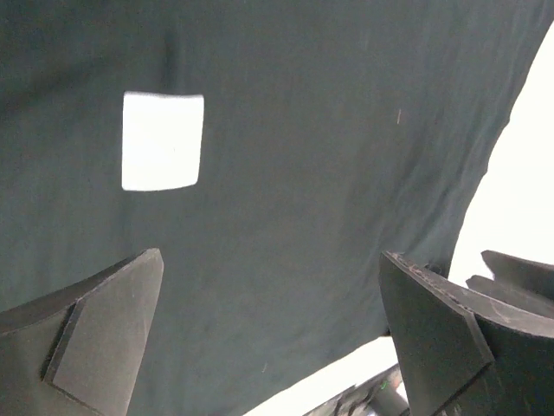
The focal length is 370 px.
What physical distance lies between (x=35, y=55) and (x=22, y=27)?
11 millimetres

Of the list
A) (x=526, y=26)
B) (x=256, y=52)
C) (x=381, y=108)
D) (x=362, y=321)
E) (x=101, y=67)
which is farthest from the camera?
(x=362, y=321)

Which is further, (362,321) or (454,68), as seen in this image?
(362,321)

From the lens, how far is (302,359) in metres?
0.45

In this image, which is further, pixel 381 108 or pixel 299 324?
pixel 299 324

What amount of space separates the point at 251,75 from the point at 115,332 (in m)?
0.17

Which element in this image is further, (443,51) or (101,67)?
(443,51)

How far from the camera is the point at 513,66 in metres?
0.41

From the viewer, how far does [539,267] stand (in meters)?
0.38

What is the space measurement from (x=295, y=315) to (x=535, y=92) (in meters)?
0.42

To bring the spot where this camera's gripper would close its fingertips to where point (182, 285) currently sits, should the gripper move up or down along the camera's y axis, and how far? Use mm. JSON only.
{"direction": "down", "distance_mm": 40}

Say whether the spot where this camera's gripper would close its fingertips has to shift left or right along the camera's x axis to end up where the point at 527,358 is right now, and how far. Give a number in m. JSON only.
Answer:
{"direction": "right", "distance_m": 0.045}

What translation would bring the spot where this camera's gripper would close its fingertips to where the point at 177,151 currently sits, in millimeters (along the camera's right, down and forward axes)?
(-57, -53, 76)

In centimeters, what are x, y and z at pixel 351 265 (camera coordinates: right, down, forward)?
(8.3, 6.4, 41.0)

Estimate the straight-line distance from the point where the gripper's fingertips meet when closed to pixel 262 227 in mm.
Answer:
151

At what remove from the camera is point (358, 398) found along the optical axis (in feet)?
2.06

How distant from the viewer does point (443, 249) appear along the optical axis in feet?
1.78

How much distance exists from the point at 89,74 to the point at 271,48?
0.11 metres

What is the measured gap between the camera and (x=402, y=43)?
0.29 m

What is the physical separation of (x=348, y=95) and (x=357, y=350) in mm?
398

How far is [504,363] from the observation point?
2.64 inches

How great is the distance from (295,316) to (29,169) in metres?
0.29

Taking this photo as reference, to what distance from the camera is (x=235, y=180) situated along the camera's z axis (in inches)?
10.28

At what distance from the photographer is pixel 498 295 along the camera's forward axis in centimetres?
39.8

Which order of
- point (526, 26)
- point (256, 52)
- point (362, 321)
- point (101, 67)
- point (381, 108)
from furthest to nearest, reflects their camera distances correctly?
1. point (362, 321)
2. point (526, 26)
3. point (381, 108)
4. point (256, 52)
5. point (101, 67)

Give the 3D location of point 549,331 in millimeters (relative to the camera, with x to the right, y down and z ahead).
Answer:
(48, 22, 64)

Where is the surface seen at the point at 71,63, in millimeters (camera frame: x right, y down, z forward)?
(-97, -68, 173)
